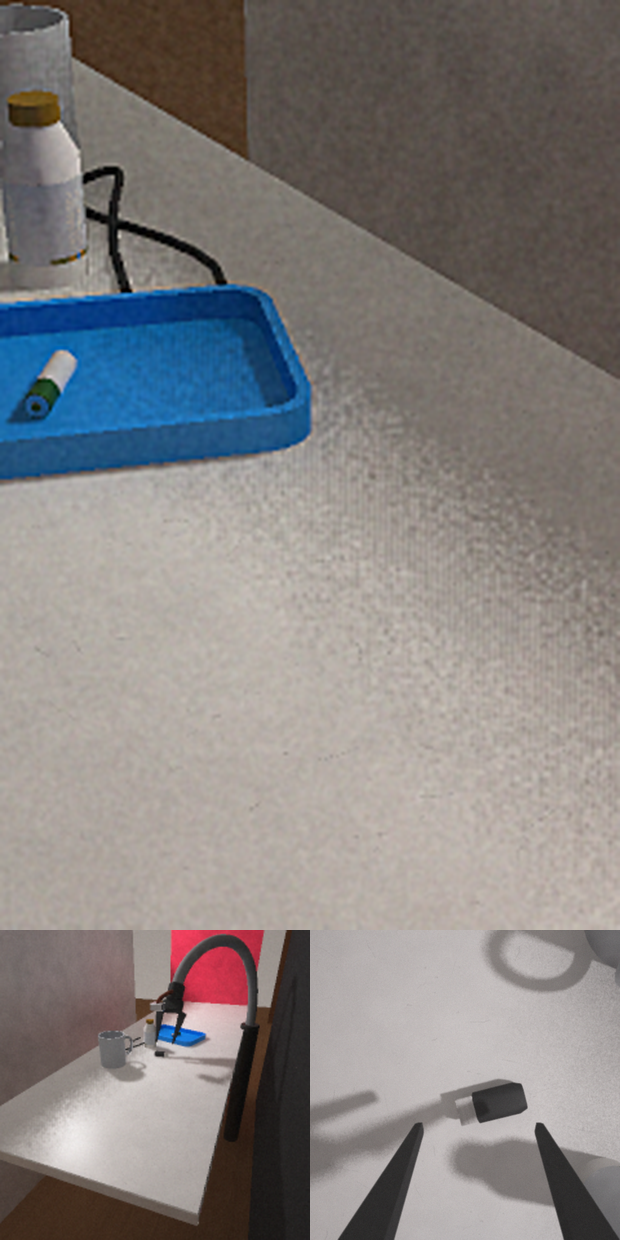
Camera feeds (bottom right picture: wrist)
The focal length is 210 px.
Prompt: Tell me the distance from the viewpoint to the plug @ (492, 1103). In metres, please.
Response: 0.16 metres

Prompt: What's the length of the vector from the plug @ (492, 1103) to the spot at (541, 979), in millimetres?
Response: 105 millimetres

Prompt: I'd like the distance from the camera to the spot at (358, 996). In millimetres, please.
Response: 182 millimetres

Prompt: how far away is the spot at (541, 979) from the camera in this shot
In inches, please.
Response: 6 inches

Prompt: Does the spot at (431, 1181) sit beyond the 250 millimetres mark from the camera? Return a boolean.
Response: false

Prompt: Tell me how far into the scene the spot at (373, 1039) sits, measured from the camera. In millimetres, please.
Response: 183 millimetres

